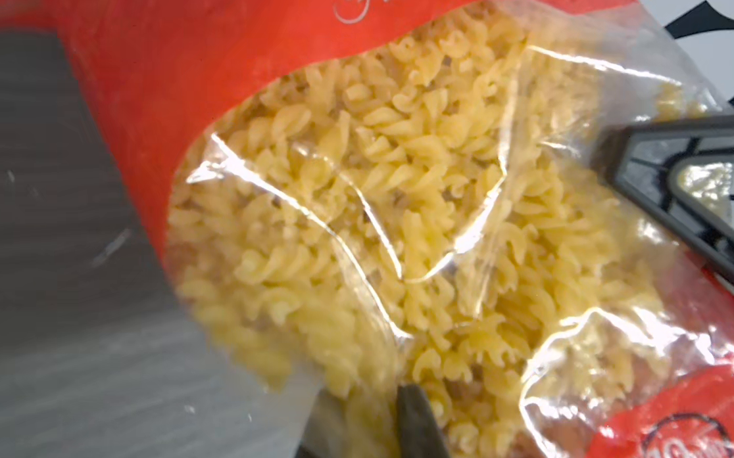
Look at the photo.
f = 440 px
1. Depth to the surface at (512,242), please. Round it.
Around 10 cm
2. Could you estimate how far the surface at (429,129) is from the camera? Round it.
Around 9 cm
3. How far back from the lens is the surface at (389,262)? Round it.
Around 9 cm
